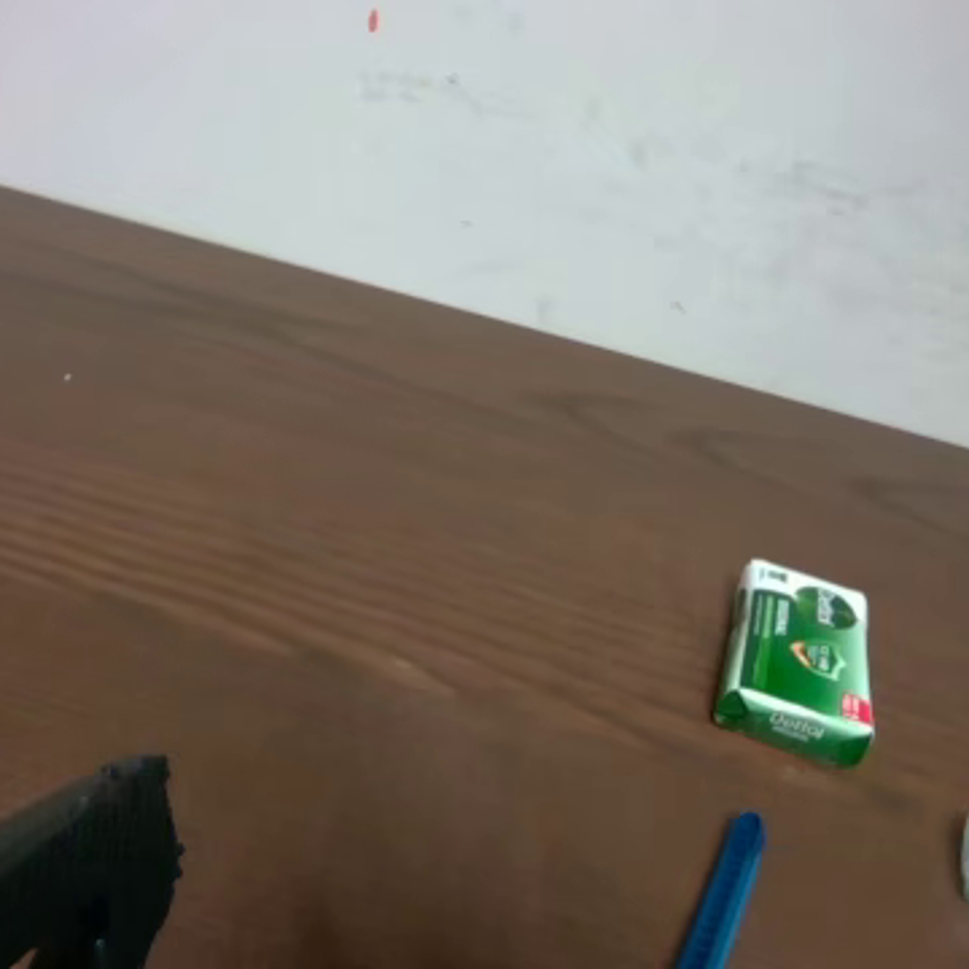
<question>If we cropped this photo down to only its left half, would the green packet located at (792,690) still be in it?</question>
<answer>no</answer>
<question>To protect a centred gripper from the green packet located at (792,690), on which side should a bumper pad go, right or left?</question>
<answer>right</answer>
